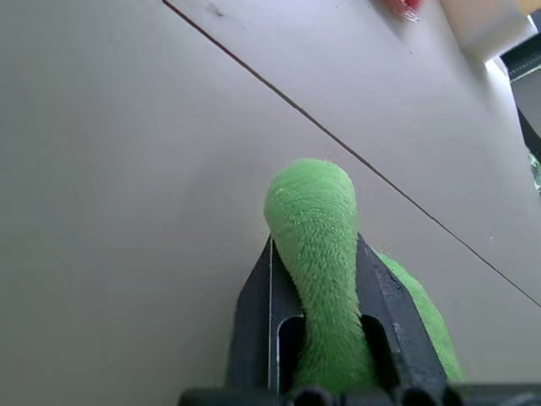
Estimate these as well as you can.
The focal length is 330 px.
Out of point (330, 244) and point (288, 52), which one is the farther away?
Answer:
Point (288, 52)
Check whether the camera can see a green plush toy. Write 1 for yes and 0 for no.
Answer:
1
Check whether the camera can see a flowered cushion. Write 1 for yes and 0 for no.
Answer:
0
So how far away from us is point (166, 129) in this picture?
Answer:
0.106 m
